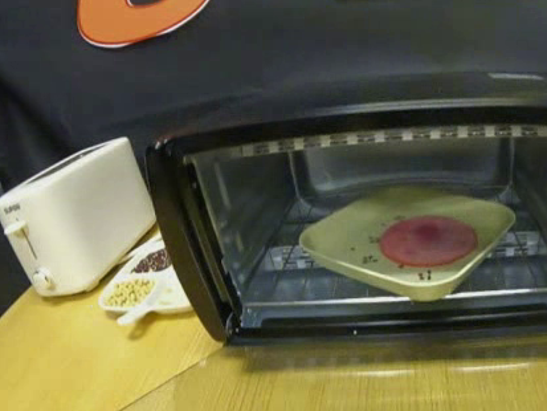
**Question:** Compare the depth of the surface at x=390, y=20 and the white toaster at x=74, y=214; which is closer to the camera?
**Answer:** white toaster at x=74, y=214

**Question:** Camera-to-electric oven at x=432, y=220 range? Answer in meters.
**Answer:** 0.329

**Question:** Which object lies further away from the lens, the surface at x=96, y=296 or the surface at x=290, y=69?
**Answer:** surface at x=290, y=69

